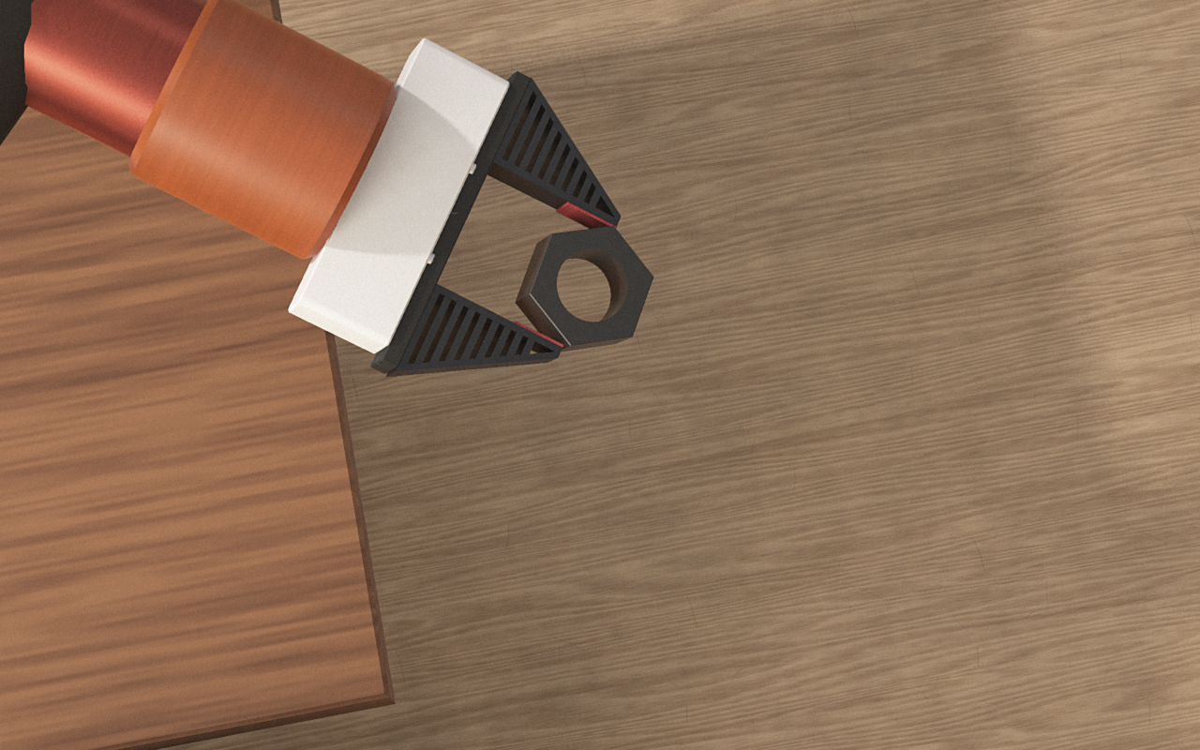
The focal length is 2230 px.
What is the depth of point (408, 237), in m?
0.733
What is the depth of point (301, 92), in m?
0.708
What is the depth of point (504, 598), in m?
1.683
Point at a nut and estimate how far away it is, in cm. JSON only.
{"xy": [617, 271], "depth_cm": 76.2}
